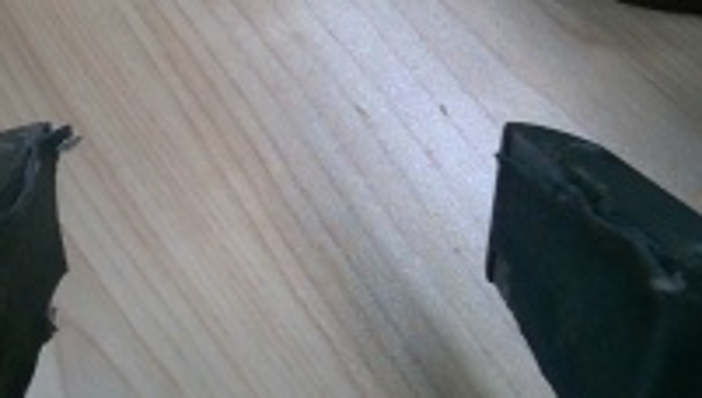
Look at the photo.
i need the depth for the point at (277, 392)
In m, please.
0.153 m.
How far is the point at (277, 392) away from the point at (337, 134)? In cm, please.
5.6 cm.
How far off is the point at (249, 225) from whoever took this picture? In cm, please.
16.5 cm.
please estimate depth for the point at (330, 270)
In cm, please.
16.0 cm.
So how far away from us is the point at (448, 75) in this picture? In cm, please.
17.2 cm.
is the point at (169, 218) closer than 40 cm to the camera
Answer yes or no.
Yes.
